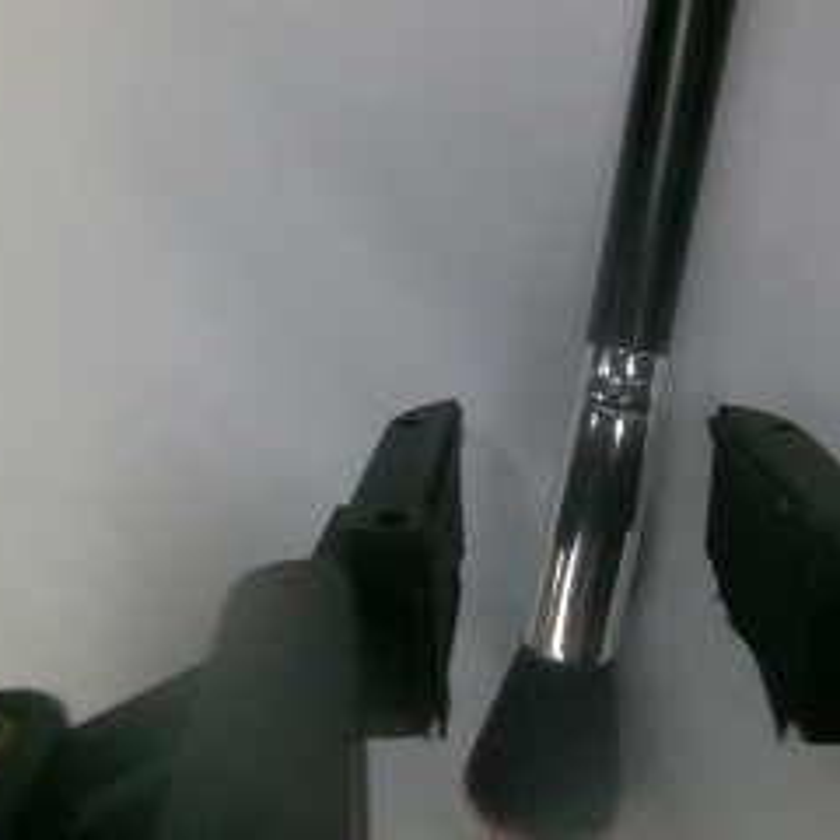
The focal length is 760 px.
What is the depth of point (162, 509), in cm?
13.6
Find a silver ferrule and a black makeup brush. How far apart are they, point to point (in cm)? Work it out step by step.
Silver ferrule: at (607, 467), depth ≈ 9.6 cm
Black makeup brush: at (544, 761), depth ≈ 9.1 cm
Gap in the image plane ≈ 3.6 cm
Depth gap = 9.6 − 9.1 = 0.5 cm
Total distance = √(gap in the image plane² + depth gap²) = √(3.6² + 0.5²) = 3.6 cm
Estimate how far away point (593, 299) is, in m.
0.111
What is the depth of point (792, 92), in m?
0.107
